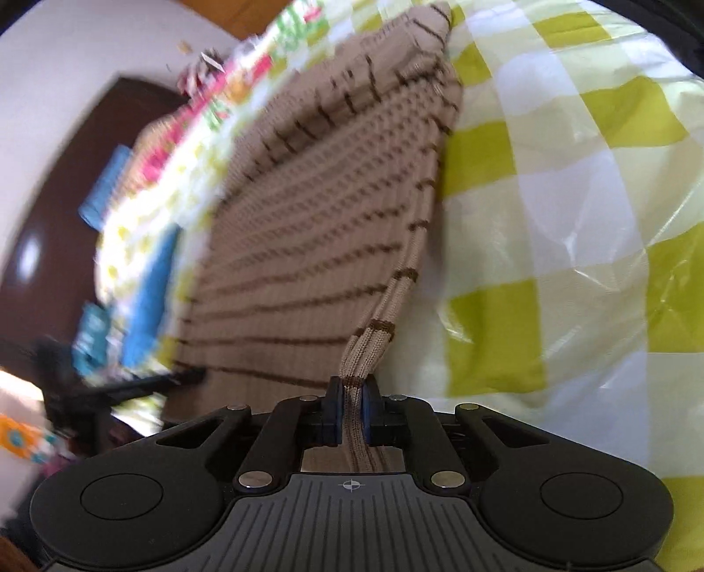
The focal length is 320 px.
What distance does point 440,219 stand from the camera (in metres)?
0.170

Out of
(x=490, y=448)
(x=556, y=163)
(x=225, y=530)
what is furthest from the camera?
(x=556, y=163)

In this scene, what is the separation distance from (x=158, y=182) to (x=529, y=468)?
1073mm

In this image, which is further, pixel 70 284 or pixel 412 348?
pixel 70 284

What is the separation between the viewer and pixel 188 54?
1476 mm

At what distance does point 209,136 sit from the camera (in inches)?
27.47

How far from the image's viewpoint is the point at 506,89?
0.167m

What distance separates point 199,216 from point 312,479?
1.789ft

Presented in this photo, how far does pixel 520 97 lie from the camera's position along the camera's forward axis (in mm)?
158

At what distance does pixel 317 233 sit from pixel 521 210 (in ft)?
0.451

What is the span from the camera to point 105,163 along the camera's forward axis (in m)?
1.016

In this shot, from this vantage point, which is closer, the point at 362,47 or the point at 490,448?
the point at 490,448

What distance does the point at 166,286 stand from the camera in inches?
20.31

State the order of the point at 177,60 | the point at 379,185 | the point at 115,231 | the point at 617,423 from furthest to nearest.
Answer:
the point at 177,60 > the point at 115,231 > the point at 379,185 > the point at 617,423

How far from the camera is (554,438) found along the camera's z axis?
2.47 inches

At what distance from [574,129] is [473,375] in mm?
141

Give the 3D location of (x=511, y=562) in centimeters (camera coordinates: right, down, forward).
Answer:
(2.4, 3.9, 3.3)

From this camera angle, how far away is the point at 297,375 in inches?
7.65

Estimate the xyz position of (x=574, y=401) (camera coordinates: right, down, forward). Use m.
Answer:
(0.089, 0.040, 0.106)

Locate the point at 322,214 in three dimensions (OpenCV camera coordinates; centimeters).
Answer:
(-2.1, -6.4, 22.9)

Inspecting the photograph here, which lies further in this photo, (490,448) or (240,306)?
(240,306)

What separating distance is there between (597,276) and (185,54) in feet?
7.877
